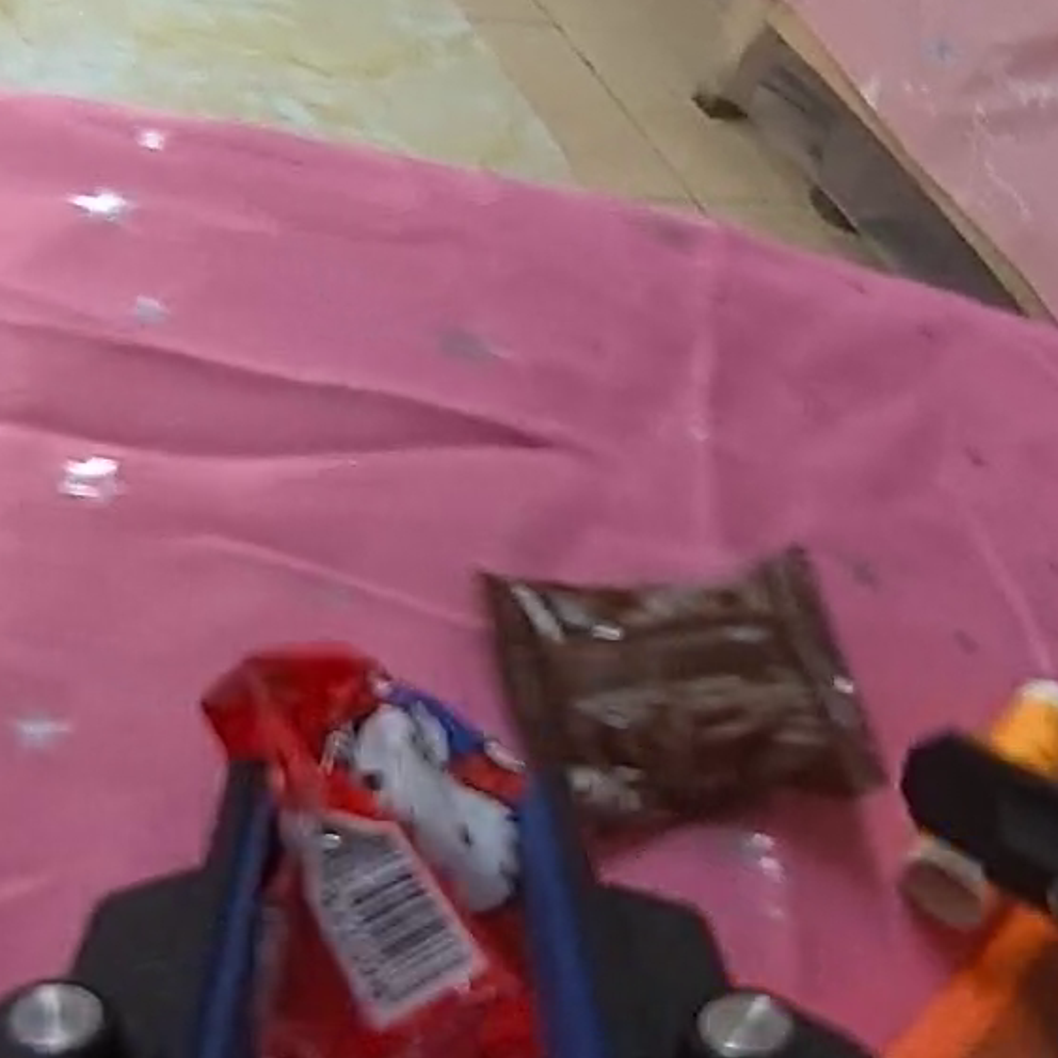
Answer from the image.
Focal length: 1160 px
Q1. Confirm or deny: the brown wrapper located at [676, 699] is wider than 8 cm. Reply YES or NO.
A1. NO

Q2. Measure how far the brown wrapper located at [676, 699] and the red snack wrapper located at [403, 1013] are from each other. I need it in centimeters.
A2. Between the brown wrapper located at [676, 699] and the red snack wrapper located at [403, 1013], the distance is 8.9 cm.

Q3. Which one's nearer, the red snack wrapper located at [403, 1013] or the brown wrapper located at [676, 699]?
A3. Comparing the red snack wrapper located at [403, 1013] and the brown wrapper located at [676, 699], the smaller distance from the camera belongs to the red snack wrapper.

